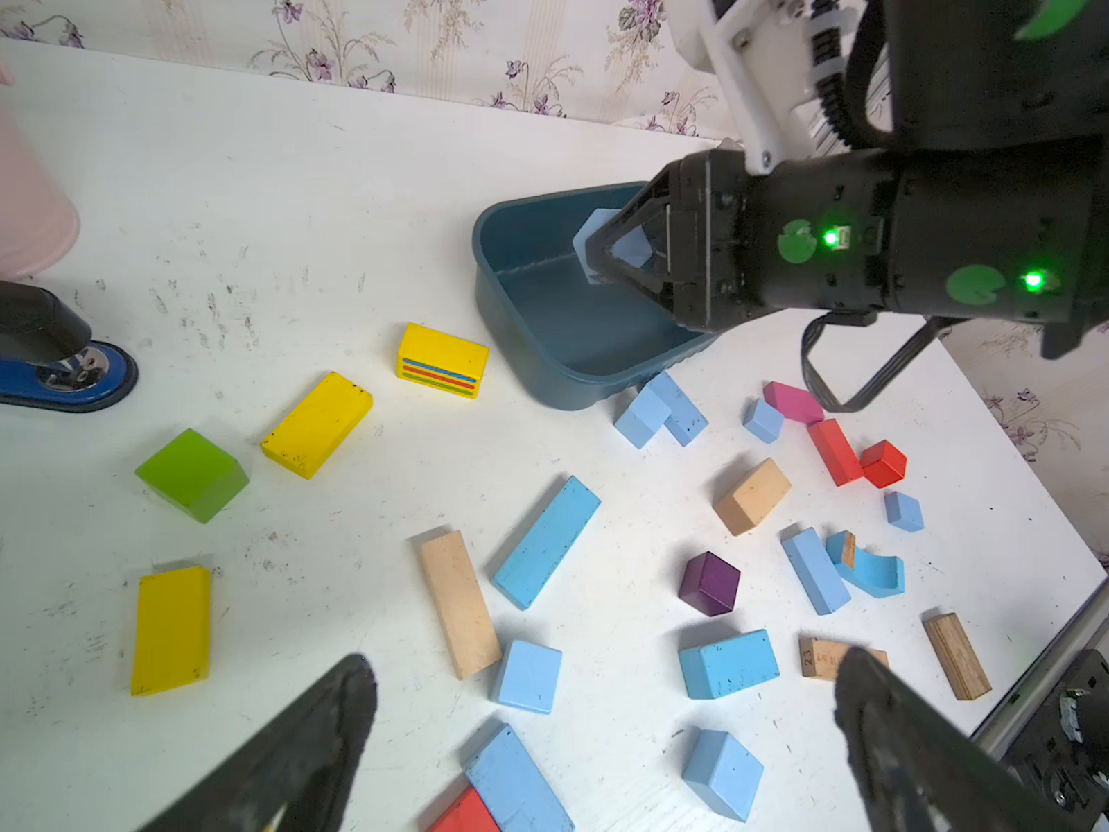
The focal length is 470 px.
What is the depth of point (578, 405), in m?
0.36
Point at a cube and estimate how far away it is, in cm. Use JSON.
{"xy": [527, 679], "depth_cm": 25.6}
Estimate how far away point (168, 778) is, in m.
0.21
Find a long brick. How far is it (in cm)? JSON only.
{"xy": [547, 541], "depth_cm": 30.9}
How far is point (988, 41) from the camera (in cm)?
10.6
